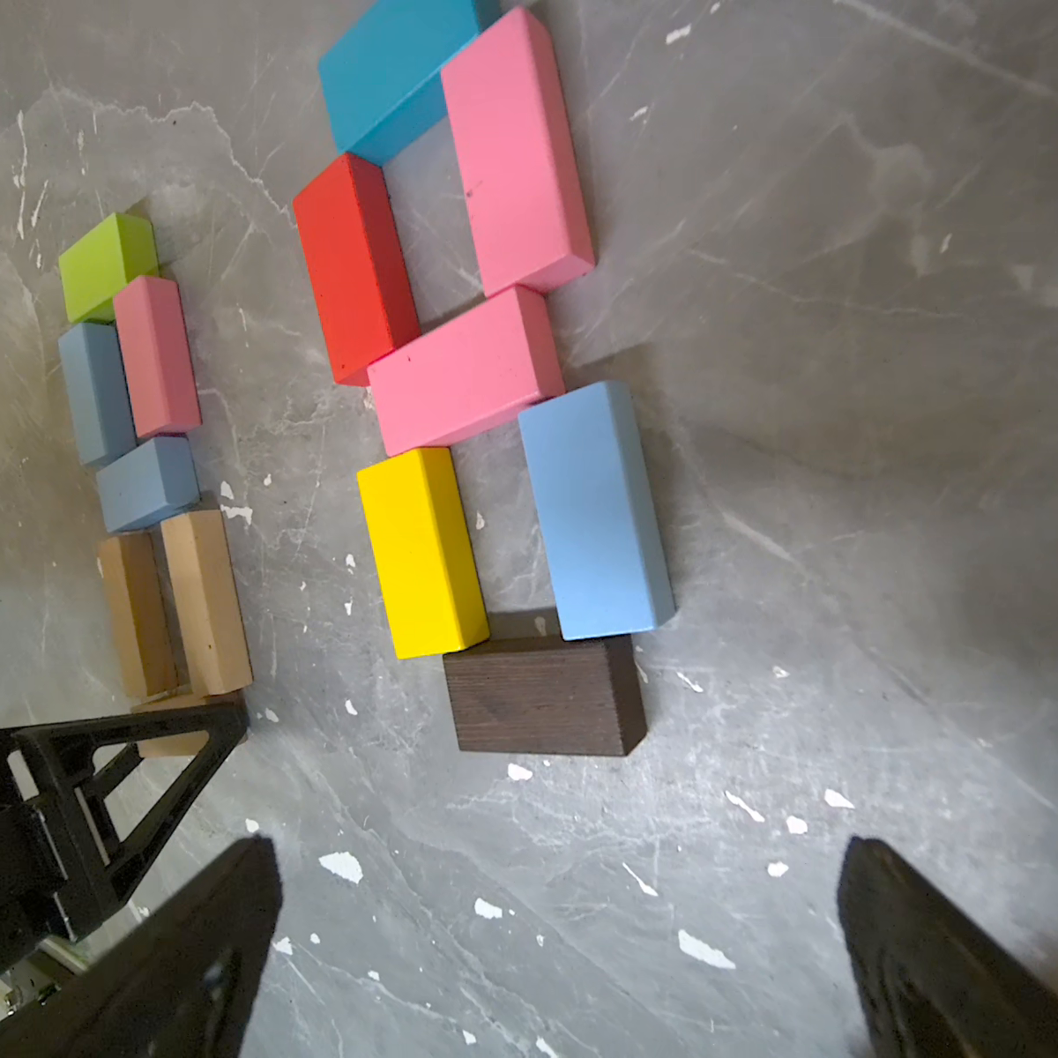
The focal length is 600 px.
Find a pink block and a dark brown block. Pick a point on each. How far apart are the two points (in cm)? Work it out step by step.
Pink block: pixel (506, 108), depth ≈ 15.4 cm
Dark brown block: pixel (541, 696), depth ≈ 17.0 cm
Offset across the image ≈ 14.6 cm
Depth offset = 17.0 − 15.4 = 1.6 cm
Total distance = √(offset across the image² + depth offset²) = √(14.6² + 1.6²) = 14.7 cm
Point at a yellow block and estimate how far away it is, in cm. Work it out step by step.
Position in the image: (413, 504)
Edges: (376, 563), (470, 542)
Span in pixels = √((470 − 376)² + (563 − 542)²) = 96 px
Real span ≈ 3.2 cm
Distance from the camera = focal length × real span ÷ span in pixels = 600 × 3.2 ÷ 96 = 20.0 cm
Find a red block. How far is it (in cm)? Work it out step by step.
Position in the image: (353, 255)
Edges: (311, 280), (402, 258)
Span in pixels = √((402 − 311)² + (280 − 258)²) = 94 px
Real span ≈ 3.2 cm
Distance from the camera = focal length × real span ÷ span in pixels = 600 × 3.2 ÷ 94 = 20.4 cm
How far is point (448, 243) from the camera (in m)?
0.186
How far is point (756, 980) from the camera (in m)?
0.162
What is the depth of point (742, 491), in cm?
14.9
